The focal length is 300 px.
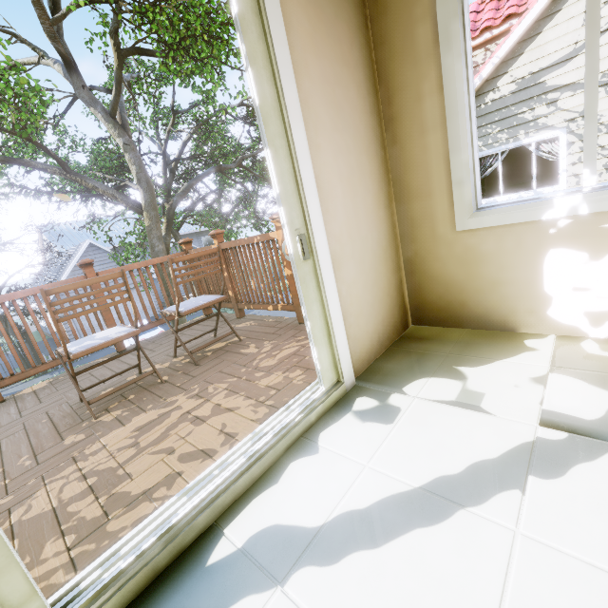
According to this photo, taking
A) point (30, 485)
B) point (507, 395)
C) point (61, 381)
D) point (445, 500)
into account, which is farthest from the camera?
point (61, 381)

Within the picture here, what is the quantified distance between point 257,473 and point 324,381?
555 mm

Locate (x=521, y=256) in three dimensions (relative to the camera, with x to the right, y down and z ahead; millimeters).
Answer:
(1302, -282, 1823)

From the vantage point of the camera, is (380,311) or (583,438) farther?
(380,311)

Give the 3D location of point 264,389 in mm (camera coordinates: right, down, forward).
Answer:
(-259, 559, 1998)

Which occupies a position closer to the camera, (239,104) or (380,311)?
(380,311)

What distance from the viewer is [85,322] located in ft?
65.1

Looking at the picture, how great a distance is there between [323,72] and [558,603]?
7.14ft

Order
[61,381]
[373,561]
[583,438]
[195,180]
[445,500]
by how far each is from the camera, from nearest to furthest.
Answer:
[373,561] < [445,500] < [583,438] < [61,381] < [195,180]

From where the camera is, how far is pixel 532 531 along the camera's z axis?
2.87ft

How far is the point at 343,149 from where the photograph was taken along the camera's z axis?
174 centimetres

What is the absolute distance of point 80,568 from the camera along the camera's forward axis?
108cm

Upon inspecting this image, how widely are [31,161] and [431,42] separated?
1023cm

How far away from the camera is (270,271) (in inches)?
126

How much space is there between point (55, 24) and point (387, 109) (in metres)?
9.90

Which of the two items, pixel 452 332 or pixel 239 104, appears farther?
pixel 239 104

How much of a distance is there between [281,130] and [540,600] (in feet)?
5.81

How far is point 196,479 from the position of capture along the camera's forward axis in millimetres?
1273

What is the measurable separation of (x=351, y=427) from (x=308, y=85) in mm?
1693

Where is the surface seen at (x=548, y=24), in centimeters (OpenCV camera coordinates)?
(548, -627, 681)

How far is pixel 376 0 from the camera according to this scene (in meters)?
1.86

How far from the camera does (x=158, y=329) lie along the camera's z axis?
17188 mm

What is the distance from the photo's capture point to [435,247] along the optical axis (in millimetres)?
2127
